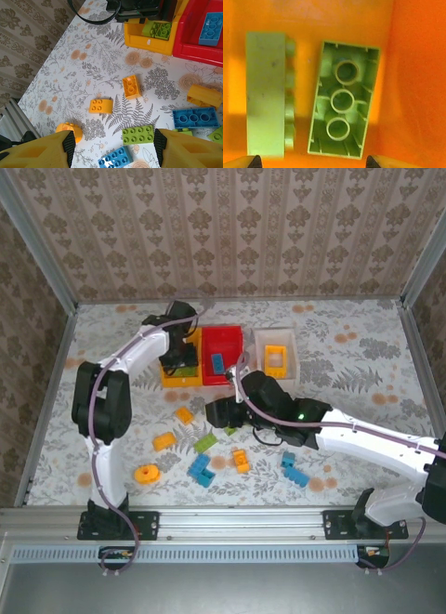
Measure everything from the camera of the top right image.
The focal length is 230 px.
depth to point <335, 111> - 5 in
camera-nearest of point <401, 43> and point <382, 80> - point <401, 43>
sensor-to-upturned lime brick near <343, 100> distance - 5 in
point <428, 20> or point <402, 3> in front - point <428, 20>
